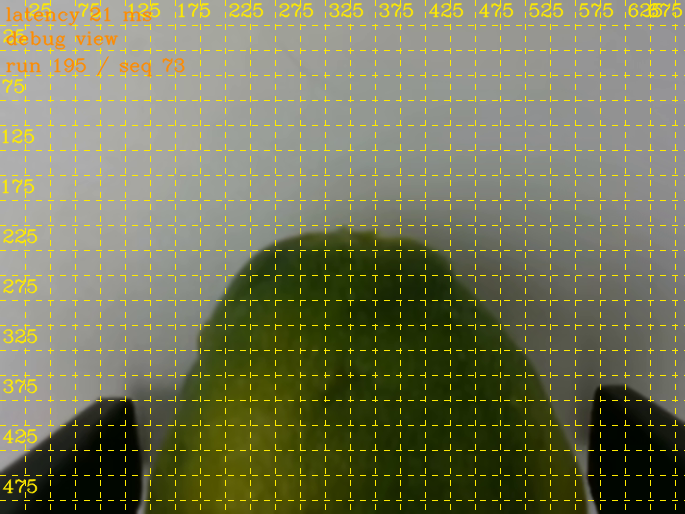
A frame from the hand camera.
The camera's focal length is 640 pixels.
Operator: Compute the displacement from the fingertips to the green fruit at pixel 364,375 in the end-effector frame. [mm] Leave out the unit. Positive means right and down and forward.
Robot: -2, -30, -30
